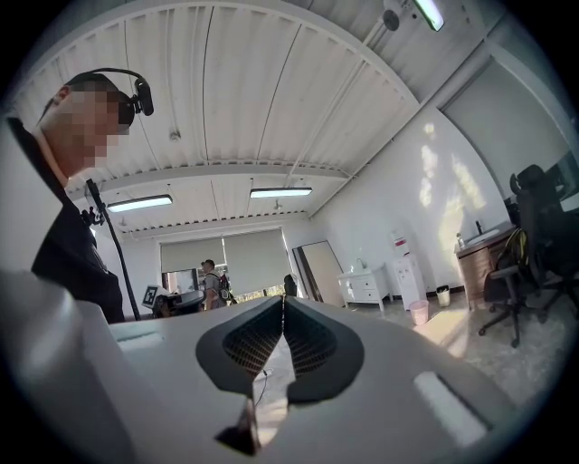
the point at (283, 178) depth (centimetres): 260.5
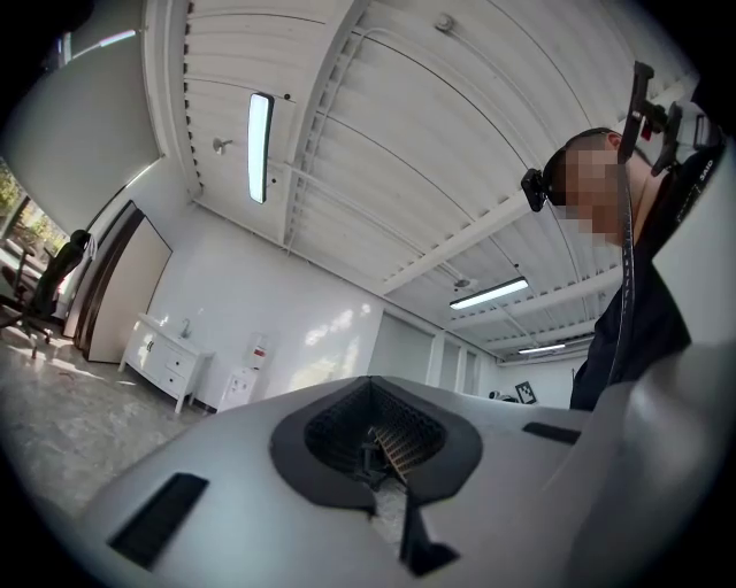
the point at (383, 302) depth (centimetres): 345.4
